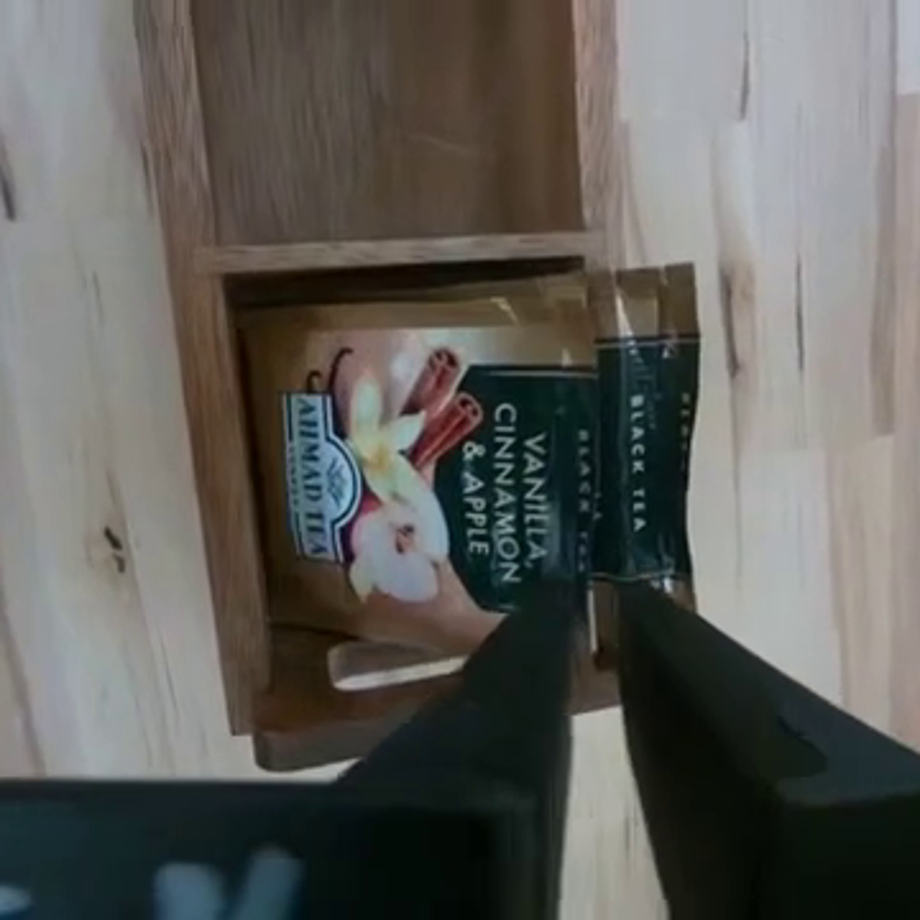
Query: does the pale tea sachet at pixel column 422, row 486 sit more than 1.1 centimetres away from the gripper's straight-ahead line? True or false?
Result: true
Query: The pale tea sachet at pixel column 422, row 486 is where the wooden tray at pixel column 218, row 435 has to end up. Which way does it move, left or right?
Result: right
